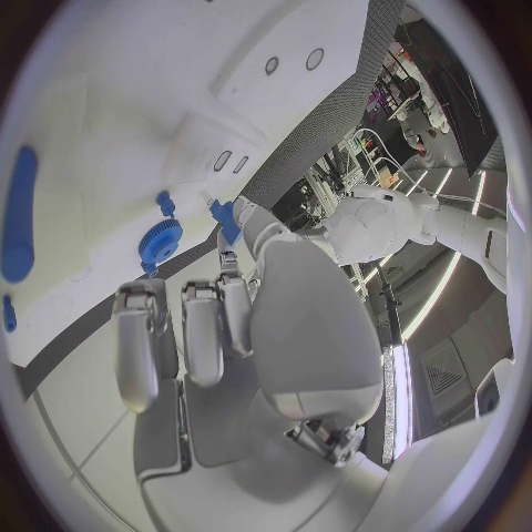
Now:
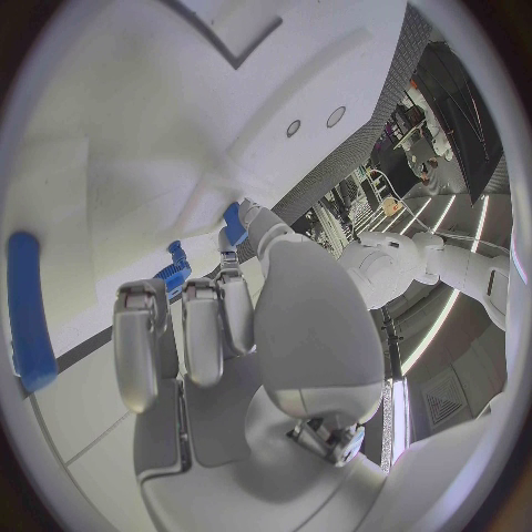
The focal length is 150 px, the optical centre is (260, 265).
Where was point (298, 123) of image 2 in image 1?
[276, 61]
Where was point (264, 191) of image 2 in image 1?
[250, 140]
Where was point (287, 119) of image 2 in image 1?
[265, 55]
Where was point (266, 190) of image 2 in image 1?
[252, 139]
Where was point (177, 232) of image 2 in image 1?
[165, 178]
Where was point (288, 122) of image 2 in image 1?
[266, 58]
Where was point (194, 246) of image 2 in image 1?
[184, 202]
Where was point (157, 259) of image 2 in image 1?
[147, 216]
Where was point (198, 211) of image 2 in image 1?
[185, 154]
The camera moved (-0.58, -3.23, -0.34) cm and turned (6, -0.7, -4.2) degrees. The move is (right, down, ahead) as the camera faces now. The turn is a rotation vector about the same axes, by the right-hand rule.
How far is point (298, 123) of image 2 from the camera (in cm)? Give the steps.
In image 1: (276, 61)
Lens distortion: too large to triangulate
Depth by eye ~ 9.1 cm
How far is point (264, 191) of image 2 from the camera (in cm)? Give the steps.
In image 1: (250, 140)
Lens distortion: too large to triangulate
Depth by eye ~ 16.4 cm
